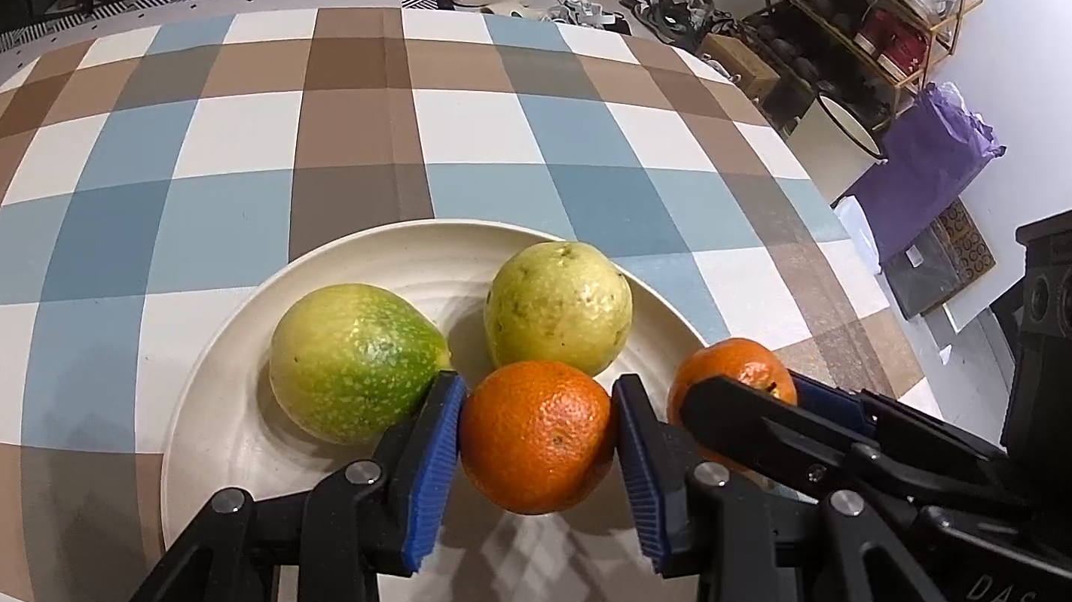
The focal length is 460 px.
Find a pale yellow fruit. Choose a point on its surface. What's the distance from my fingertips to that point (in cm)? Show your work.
Where the fingertips would meet: at (539, 385), depth ≈ 13.1 cm
Pale yellow fruit: at (557, 317), depth ≈ 15.7 cm
Forward = object depth - fingertip depth = 15.7 - 13.1 = 2.6 cm
Right of the fingertips ≈ 0.6 cm
Down from the fingertips ≈ -1.7 cm
Straight-line distance = √(forward² + right² + down²) = √(2.6² + 0.6² + (-1.7)²) = 3.2 cm
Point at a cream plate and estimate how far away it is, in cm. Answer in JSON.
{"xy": [215, 442], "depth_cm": 12.5}
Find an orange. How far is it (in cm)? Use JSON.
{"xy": [539, 434], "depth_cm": 10.5}
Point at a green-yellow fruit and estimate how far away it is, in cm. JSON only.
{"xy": [354, 363], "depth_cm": 12.4}
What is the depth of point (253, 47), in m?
0.273
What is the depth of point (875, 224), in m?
1.255
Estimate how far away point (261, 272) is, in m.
0.185
